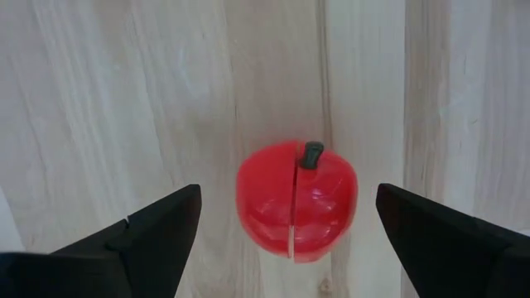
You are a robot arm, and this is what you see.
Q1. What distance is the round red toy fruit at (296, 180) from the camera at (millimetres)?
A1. About 103 millimeters

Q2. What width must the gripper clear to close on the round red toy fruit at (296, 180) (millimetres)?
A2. About 47 millimeters

